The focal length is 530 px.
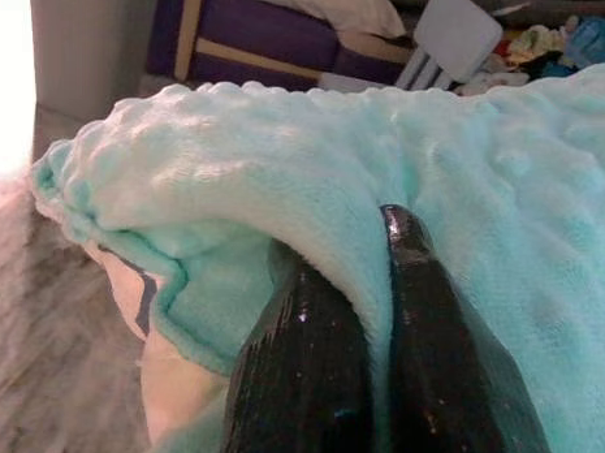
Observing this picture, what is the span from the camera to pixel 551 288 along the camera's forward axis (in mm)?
97

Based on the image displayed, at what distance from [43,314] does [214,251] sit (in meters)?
1.131

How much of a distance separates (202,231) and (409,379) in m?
0.053

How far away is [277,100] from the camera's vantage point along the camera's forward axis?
0.436 feet

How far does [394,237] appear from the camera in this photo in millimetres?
79

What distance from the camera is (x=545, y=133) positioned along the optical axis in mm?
144

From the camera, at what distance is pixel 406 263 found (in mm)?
73

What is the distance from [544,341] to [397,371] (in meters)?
0.040

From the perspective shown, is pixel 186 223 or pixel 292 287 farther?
pixel 186 223

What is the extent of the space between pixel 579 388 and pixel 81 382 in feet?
3.512

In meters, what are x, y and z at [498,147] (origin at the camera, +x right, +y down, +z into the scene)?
(0.051, -0.021, 0.134)

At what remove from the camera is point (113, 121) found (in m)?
0.138

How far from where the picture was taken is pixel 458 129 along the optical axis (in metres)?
0.140

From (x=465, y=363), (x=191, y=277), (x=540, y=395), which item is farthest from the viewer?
(x=191, y=277)

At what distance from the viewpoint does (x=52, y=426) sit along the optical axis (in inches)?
37.31

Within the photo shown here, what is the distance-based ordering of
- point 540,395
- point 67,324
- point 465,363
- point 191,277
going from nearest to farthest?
point 465,363 < point 540,395 < point 191,277 < point 67,324

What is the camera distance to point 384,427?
0.065 metres

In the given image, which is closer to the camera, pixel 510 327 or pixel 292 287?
pixel 292 287

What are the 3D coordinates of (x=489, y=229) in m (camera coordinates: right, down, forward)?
(0.038, 0.001, 0.106)

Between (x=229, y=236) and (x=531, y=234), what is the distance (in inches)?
2.39

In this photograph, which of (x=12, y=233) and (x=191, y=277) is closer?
(x=191, y=277)

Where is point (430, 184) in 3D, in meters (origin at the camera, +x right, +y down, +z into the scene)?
(0.029, -0.010, 0.117)

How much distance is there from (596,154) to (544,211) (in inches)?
1.51
